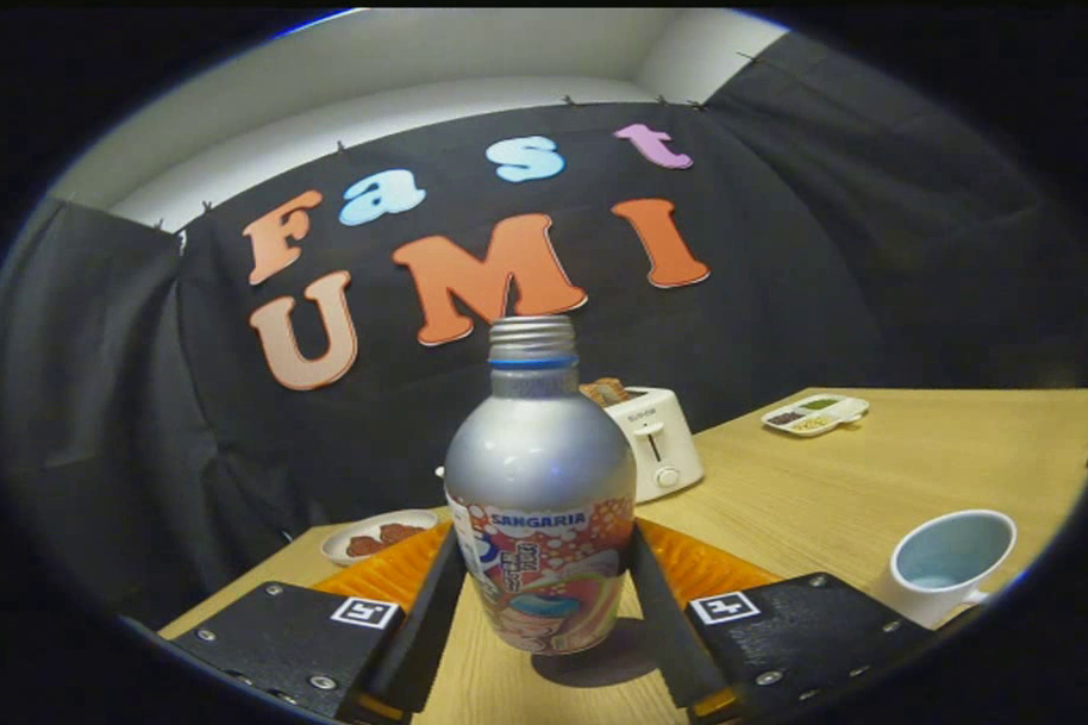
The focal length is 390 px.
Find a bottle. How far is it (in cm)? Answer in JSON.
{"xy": [541, 454], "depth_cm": 10.4}
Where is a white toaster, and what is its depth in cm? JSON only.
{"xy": [651, 422], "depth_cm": 45.4}
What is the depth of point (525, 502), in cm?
10.1
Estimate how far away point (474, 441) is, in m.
0.112
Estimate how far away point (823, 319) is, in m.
0.750
